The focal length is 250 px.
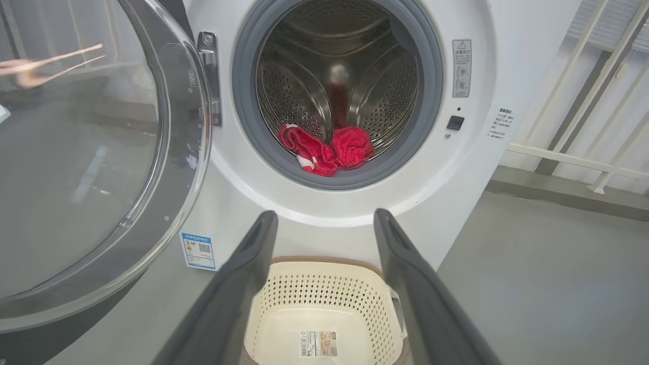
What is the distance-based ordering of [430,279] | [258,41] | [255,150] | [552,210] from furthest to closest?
[552,210] > [255,150] > [258,41] > [430,279]

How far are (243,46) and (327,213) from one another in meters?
0.323

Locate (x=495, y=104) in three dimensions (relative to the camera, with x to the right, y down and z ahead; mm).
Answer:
(255, -108, 358)

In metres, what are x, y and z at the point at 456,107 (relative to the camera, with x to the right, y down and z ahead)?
(0.208, -0.108, 0.381)

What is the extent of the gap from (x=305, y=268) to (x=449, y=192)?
32.4 centimetres

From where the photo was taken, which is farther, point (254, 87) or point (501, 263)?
point (501, 263)

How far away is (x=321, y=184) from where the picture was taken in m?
0.470

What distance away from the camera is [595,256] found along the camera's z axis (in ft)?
2.785

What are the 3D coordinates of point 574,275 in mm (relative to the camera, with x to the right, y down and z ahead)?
(818, 315, 765)

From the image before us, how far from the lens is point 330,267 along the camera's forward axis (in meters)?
0.537

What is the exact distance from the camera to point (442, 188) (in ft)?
1.421

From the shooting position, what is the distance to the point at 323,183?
0.469 m

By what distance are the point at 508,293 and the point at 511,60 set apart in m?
0.652

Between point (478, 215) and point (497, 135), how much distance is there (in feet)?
2.443

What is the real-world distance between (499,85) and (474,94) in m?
0.033

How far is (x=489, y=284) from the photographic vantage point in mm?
699

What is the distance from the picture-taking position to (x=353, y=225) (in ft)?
1.609

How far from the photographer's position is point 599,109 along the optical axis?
104.9 cm

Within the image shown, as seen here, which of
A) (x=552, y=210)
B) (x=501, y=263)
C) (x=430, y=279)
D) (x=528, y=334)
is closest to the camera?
(x=430, y=279)

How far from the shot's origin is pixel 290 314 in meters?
0.545

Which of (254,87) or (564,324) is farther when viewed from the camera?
(564,324)

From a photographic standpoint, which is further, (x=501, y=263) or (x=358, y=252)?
(x=501, y=263)

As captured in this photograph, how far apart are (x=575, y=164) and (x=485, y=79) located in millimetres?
1289
